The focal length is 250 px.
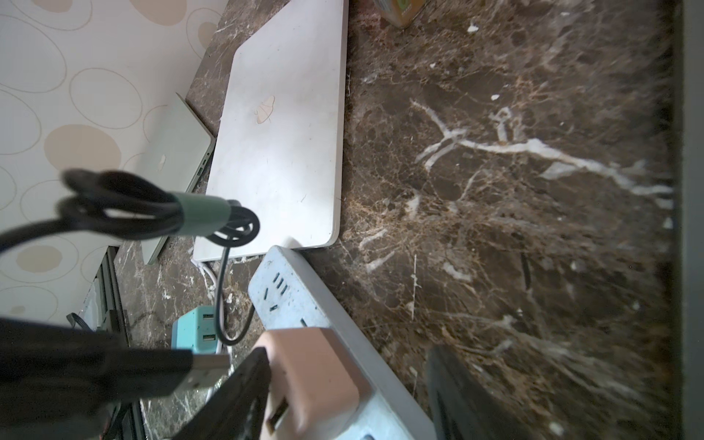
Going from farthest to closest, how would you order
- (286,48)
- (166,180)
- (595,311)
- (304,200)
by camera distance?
(166,180), (286,48), (304,200), (595,311)

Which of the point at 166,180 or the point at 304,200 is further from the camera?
the point at 166,180

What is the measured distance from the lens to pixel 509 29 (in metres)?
0.153

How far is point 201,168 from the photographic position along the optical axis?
0.357 metres

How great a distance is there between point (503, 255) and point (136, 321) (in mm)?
496

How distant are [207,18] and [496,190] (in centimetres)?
71.2

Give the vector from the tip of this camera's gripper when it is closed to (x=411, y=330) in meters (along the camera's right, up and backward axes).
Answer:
(0.035, -0.010, -0.047)

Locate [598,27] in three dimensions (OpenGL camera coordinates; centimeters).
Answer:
(12.8, 9.2, -12.7)

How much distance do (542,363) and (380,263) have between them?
0.298 feet

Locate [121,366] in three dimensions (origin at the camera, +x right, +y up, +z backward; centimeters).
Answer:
(-5.6, -3.4, -6.0)

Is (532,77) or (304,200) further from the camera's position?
(304,200)

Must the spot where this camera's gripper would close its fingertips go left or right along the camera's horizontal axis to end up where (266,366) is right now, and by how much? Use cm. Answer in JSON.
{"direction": "left", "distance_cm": 3.2}

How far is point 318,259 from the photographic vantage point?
0.644 ft

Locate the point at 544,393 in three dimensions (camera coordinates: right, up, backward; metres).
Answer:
(0.083, -0.070, -0.105)

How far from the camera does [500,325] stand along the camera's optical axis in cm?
12.0

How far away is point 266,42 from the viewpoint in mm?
319

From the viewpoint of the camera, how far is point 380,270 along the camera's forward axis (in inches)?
6.42

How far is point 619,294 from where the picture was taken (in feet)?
0.328

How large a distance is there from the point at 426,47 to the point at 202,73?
1.597ft

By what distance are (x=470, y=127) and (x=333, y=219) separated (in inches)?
4.15

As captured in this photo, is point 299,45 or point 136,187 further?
point 299,45

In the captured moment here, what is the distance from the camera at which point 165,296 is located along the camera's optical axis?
339 mm

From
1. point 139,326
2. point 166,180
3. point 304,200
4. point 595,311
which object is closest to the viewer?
point 595,311

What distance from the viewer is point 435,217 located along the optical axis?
15.1 cm

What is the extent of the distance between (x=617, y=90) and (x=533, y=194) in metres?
0.057

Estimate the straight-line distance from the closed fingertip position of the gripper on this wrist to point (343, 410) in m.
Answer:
0.023

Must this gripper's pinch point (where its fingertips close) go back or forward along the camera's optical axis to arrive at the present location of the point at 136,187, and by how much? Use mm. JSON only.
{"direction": "back", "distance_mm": 26}
